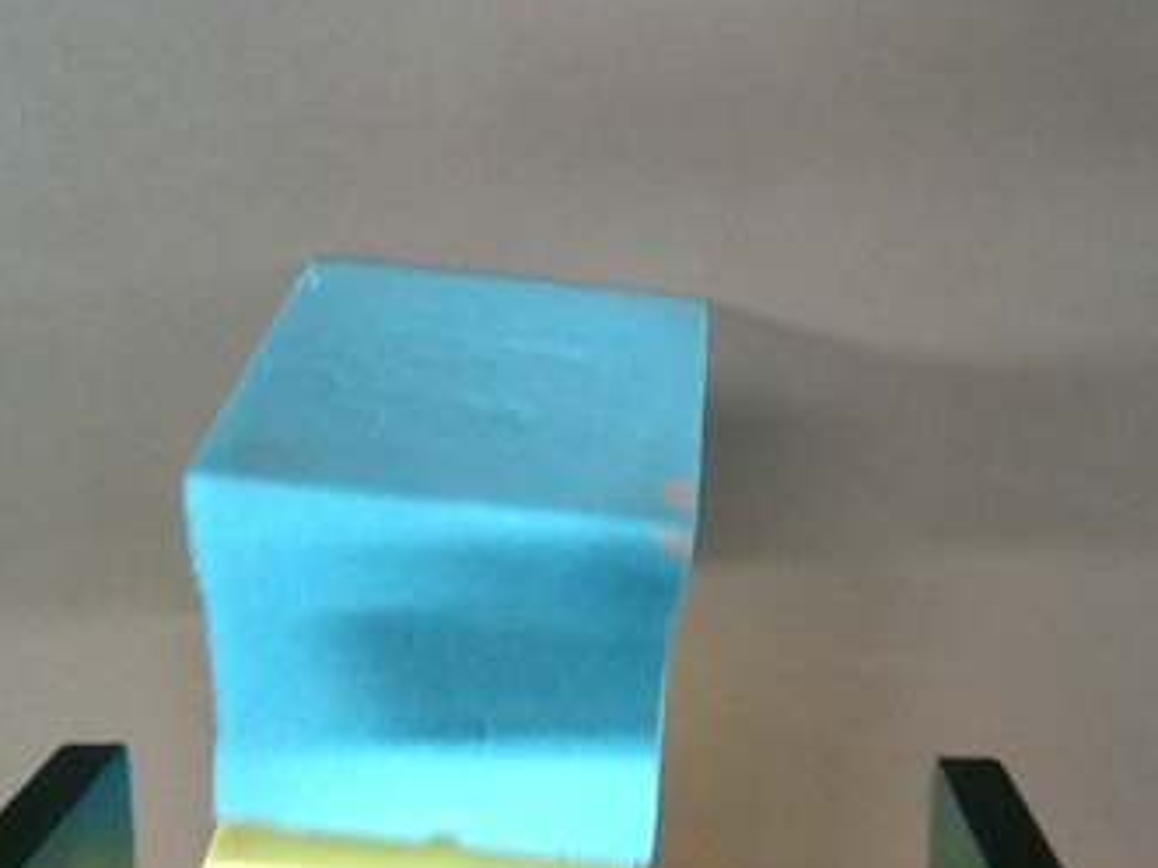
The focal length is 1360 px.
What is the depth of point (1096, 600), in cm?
23.0
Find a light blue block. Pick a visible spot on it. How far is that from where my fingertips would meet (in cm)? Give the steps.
Where the fingertips would meet: at (534, 825), depth ≈ 16.4 cm
Light blue block: at (449, 470), depth ≈ 16.6 cm
Forward = object depth − fingertip depth = 16.6 − 16.4 = 0.2 cm
Right of the fingertips ≈ -1.0 cm
Down from the fingertips ≈ -4.3 cm
Straight-line distance = √(forward² + right² + down²) = √(0.2² + (-1.0)² + (-4.3)²) = 4.4 cm
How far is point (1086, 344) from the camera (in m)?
0.207
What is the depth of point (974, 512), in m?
0.224
